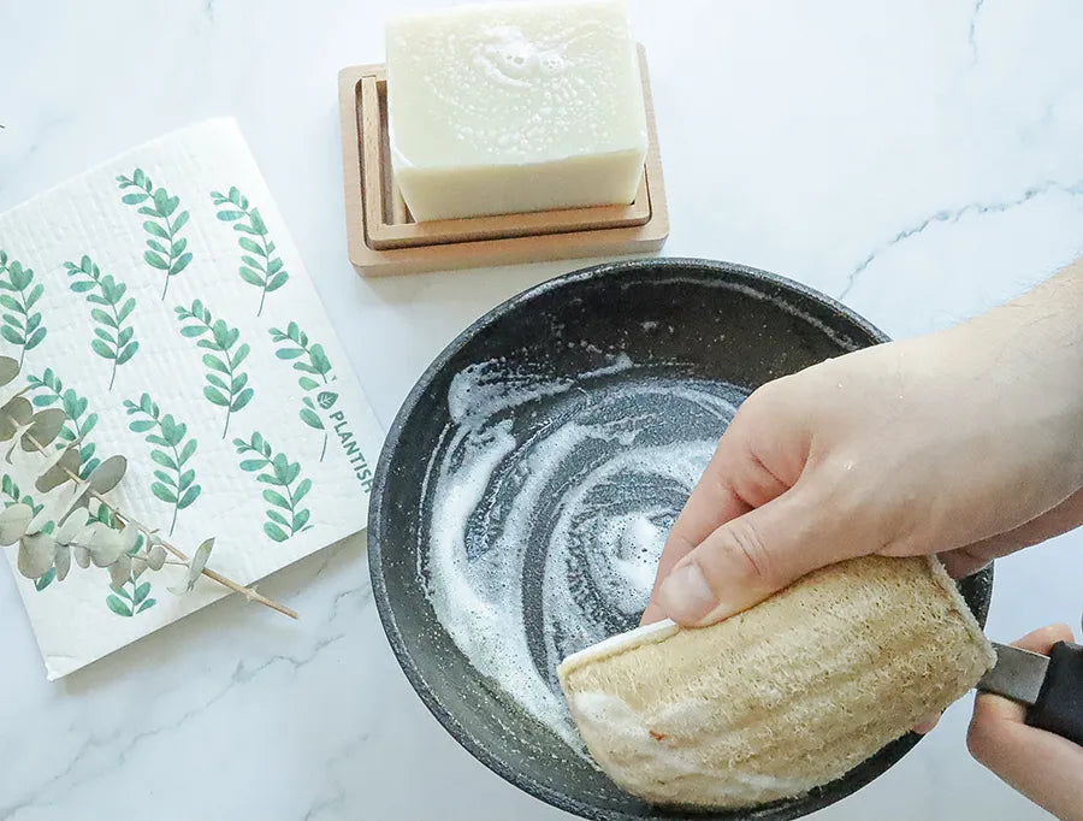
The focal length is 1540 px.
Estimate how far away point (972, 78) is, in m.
0.599
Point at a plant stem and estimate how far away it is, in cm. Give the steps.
Position in the image: (170, 547)
Edge pixels: (9, 417), (300, 616)
Span in pixels = √((300 - 9)² + (616 - 417)²) = 353 px
Physical span ≈ 12.6 cm
Depth = focal length · physical span / span in pixels = 1540 · 12.6 / 353 = 55.0 cm
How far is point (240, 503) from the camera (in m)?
0.565
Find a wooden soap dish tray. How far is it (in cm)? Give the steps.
Position in the image: (475, 234)
Edge pixels: (345, 183), (668, 234)
Span in pixels = √((668 - 345)² + (234 - 183)²) = 327 px
Physical span ≈ 12.1 cm
Depth = focal length · physical span / span in pixels = 1540 · 12.1 / 327 = 57.0 cm
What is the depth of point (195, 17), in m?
0.607
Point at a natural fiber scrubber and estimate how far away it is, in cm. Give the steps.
Position in the image: (779, 686)
Edge pixels: (587, 744), (977, 625)
Span in pixels = √((977 - 587)² + (744 - 625)²) = 408 px
Physical span ≈ 12.1 cm
Depth = focal length · physical span / span in pixels = 1540 · 12.1 / 408 = 45.7 cm
